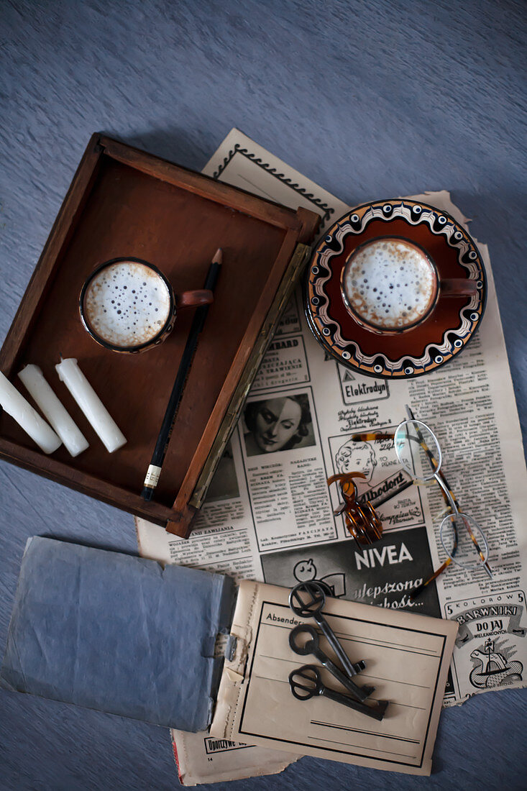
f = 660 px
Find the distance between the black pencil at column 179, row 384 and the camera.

44.5cm.

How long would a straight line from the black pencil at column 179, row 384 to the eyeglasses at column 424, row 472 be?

19.9cm.

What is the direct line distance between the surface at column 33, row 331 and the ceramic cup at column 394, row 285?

24.5cm.

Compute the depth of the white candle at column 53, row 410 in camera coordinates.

44.3cm.

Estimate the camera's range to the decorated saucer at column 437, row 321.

45.5cm.

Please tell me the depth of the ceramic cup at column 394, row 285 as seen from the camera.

43.8cm.

